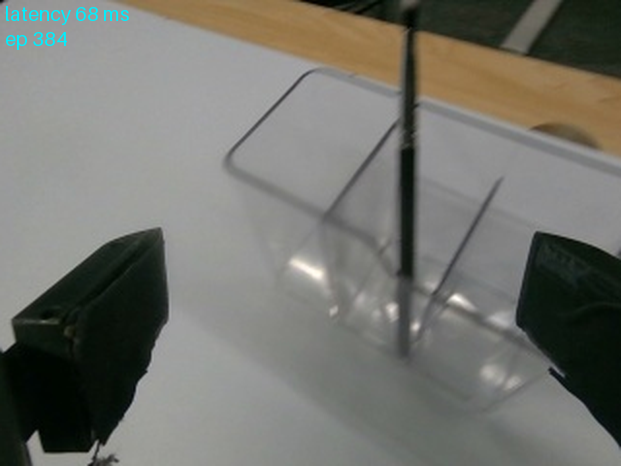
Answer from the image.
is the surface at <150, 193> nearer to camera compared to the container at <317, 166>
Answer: no
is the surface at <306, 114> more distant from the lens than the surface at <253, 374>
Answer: no
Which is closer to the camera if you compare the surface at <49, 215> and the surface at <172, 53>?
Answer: the surface at <49, 215>
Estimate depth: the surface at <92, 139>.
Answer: 31.4 cm
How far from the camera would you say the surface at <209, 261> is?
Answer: 24.8 cm
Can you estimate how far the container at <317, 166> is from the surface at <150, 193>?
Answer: 13.7 cm
